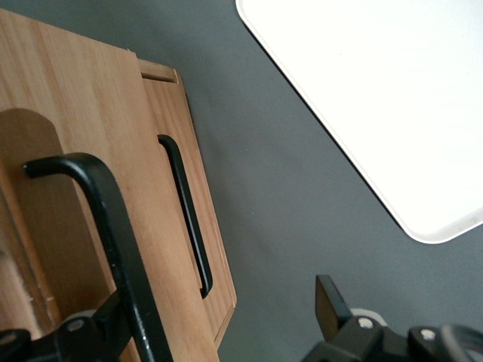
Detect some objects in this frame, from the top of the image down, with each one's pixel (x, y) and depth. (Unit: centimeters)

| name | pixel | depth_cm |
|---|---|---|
| white tray | [398, 85] | 31.8 |
| wooden drawer cabinet | [62, 92] | 15.8 |

